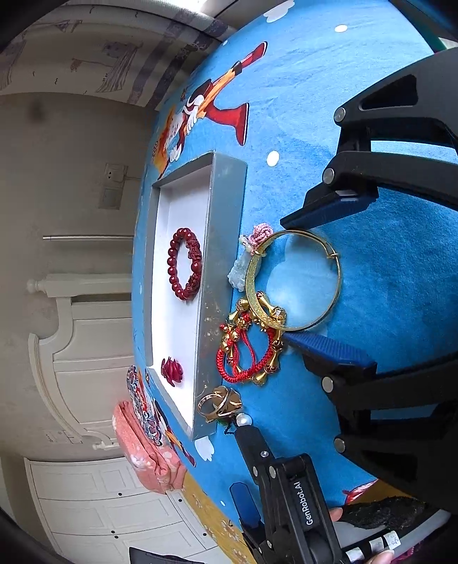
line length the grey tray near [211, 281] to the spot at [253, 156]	10.7 cm.
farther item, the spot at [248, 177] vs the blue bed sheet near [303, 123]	The spot at [248, 177].
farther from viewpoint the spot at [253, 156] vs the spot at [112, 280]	The spot at [112, 280].
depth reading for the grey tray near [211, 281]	16.5 cm.
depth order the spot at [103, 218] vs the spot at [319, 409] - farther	The spot at [103, 218].
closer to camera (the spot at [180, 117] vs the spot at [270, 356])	The spot at [270, 356].
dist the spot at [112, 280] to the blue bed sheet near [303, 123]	84.5 cm.
